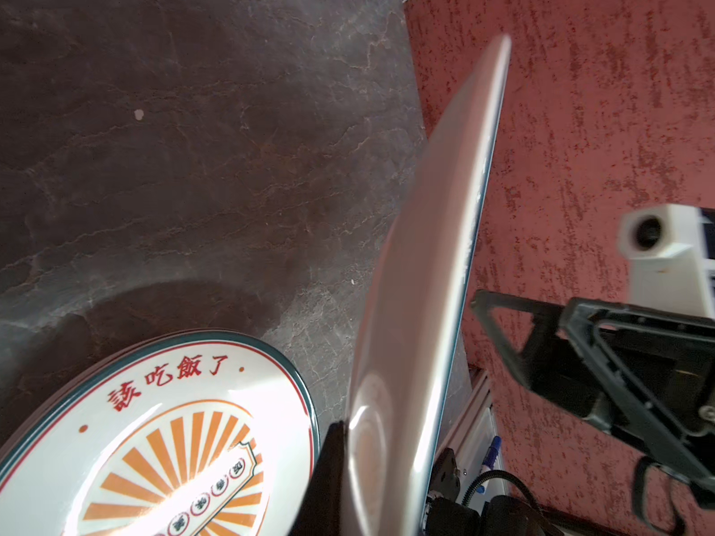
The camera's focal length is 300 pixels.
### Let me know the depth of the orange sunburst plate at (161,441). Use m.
0.169

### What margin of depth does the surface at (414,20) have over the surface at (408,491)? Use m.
0.518

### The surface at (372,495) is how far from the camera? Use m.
0.066

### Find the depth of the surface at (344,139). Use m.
0.365

